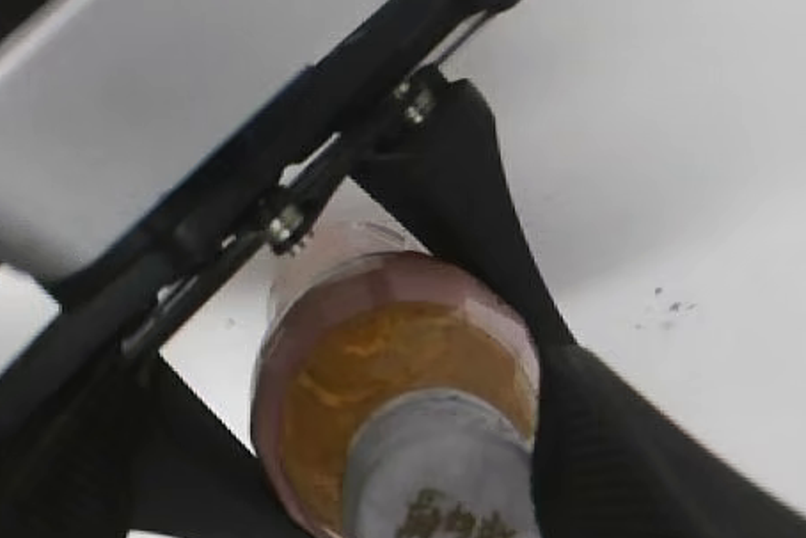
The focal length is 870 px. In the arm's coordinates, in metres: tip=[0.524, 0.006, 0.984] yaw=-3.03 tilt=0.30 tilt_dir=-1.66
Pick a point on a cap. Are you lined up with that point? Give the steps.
Cap: pixel (450, 526)
Spot straight below the gripper: (326, 371)
Offset right in the picture ≈ 0.015 m
Offset up in the picture ≈ -0.014 m
Picture right, in the arm's axes = (cos(yaw), sin(yaw)) = (cos(-3.03), sin(-3.03)) = (-0.994, -0.111)
Picture up, in the arm's axes = (-sin(yaw), cos(yaw)) = (0.111, -0.994)
Move = offset right · picture right + offset up · picture up = 0.015 · (-0.994, -0.111) + (-0.014) · (0.111, -0.994) = (-0.016, 0.012) m
Target = tip + move = (0.524, 0.006) + (-0.016, 0.012) = (0.508, 0.018) m
Distance to move = √((-0.016)² + 0.012²) = 0.02000 m
Lined up (within 0.02 m)? 0.02000 ≥ 0.02, so no
